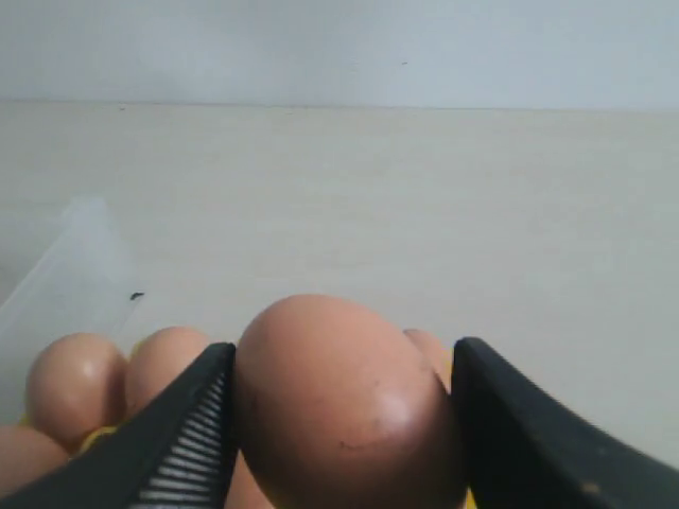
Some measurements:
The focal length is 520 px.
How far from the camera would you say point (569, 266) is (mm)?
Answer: 318 millimeters
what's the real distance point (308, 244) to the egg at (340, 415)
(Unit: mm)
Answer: 267 millimeters
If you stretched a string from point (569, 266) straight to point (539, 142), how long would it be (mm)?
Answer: 133 millimeters
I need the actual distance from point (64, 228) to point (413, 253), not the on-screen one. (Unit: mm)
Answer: 201 millimeters
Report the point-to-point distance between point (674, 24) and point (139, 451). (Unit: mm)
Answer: 454 millimeters
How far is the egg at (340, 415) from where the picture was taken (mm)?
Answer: 84 millimeters
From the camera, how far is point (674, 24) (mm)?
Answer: 385 millimeters
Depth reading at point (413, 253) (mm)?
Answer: 336 millimeters
